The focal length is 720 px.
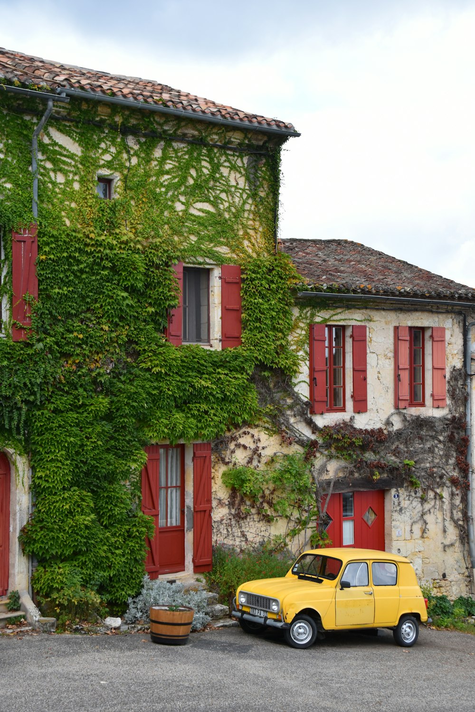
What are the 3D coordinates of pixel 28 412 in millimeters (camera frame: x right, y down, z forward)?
(-3279, 882, 11281)

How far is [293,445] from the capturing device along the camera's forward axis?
14297 mm

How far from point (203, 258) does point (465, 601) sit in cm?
963

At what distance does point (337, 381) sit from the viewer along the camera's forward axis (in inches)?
596

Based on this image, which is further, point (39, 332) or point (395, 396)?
point (395, 396)

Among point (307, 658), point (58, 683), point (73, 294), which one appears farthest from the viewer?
point (73, 294)

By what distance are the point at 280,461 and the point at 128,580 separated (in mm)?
3820

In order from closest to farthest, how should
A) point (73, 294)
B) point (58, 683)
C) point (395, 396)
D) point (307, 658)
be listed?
point (58, 683)
point (307, 658)
point (73, 294)
point (395, 396)

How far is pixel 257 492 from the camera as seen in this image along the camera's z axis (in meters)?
13.5

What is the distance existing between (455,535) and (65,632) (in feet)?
30.8

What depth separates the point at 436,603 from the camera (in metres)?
15.5

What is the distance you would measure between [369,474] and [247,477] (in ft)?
10.4

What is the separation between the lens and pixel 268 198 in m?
14.1

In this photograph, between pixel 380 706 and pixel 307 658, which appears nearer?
pixel 380 706

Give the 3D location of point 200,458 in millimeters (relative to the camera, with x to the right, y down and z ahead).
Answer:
(-680, 1875, 13125)

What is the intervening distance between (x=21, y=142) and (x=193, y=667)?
8.25 metres

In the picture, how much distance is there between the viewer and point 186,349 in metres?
12.9

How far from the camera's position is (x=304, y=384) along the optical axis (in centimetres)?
1448

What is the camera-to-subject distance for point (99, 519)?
11742mm

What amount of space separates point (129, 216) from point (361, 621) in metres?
7.61

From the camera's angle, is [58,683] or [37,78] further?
[37,78]

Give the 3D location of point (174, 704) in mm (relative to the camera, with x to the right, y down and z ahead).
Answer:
(-681, 3739, 7727)

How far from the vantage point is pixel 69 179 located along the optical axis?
1197cm
